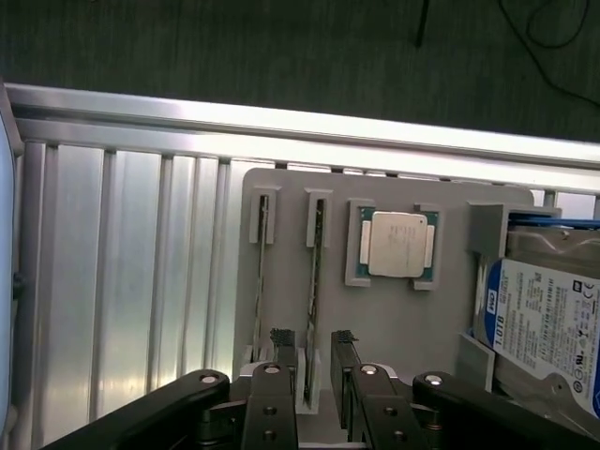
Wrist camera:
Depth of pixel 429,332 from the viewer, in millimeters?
Approximately 263 millimeters.
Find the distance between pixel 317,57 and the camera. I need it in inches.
42.4 inches, roughly.
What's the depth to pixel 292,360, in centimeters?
12.2 centimeters, roughly.
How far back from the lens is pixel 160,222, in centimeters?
The camera is 26.1 centimeters from pixel 160,222.
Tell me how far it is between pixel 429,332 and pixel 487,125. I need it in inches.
About 41.6 inches.
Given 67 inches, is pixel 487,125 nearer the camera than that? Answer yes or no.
yes
